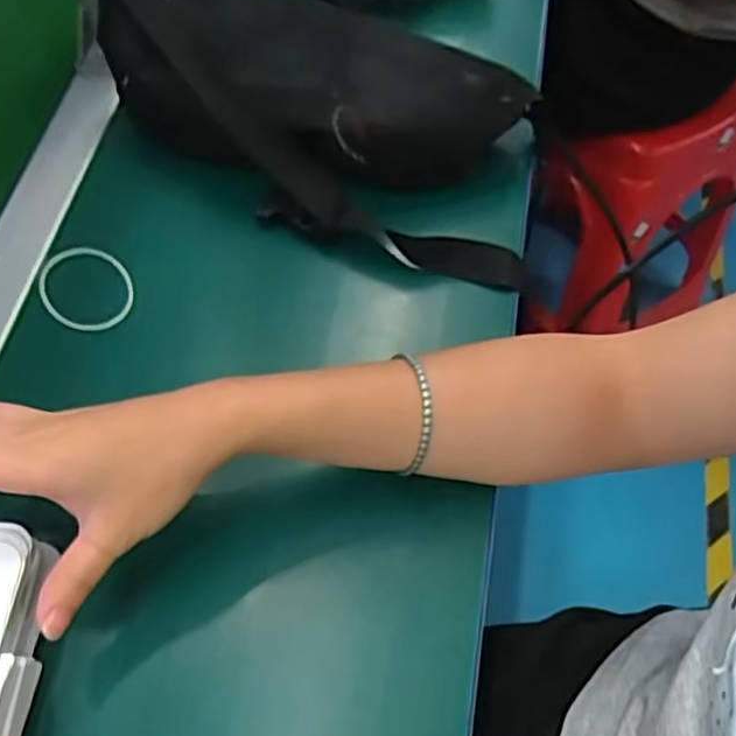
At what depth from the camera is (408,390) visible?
37.0cm

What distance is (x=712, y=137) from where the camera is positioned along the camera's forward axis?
1004mm

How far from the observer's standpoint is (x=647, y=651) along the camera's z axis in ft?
1.441

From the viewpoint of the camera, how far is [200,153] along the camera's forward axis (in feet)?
1.735

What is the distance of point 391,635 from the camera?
1.208ft

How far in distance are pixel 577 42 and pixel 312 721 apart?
2.737ft

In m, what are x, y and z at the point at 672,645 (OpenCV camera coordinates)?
(0.188, 0.173, 0.437)

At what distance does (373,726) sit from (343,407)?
15.4cm

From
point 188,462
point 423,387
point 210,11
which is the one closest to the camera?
point 188,462

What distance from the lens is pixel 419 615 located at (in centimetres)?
37.4

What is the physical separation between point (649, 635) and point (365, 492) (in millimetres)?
213

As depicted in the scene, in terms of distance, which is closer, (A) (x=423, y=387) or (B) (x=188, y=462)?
(B) (x=188, y=462)

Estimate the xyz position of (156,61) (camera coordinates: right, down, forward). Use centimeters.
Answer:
(-12.8, -17.9, 51.1)

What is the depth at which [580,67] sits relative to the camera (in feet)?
3.102

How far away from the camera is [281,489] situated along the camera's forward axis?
1.318 feet

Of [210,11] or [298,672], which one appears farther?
[210,11]

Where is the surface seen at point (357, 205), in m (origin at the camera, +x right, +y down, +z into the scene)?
(-0.006, -0.097, 0.515)

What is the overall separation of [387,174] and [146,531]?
0.300m

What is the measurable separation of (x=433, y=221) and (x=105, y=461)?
12.00 inches

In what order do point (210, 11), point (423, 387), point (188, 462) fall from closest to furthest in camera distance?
point (188, 462) → point (423, 387) → point (210, 11)

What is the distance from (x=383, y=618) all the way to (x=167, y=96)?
0.356 meters

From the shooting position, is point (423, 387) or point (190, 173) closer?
point (423, 387)

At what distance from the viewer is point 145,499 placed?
0.327m
